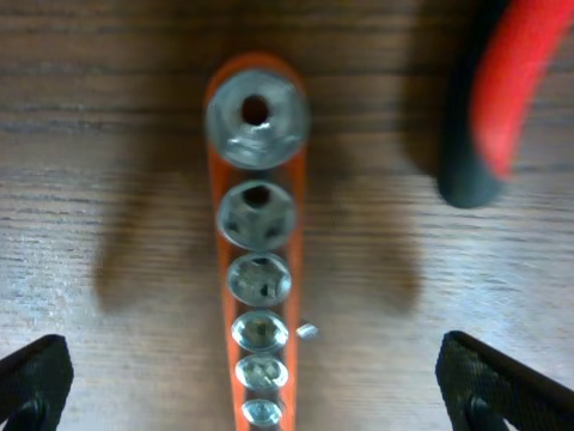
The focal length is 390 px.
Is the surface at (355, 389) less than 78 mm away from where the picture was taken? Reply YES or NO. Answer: NO.
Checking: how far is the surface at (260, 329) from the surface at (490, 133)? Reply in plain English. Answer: Straight-line distance, the surface at (260, 329) to the surface at (490, 133): 57 mm.
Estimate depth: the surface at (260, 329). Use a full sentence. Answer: The distance from the camera to the surface at (260, 329) is 81 mm.
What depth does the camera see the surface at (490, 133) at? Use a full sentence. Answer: Looking through the camera, the surface at (490, 133) is about 71 mm away.
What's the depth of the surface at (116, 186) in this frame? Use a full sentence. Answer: The distance between the lens and the surface at (116, 186) is 86 mm.
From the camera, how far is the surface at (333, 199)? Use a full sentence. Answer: From the viewpoint of this photo, the surface at (333, 199) is 90 mm away.
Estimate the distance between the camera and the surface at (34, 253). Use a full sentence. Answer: The surface at (34, 253) sits 92 mm from the camera.
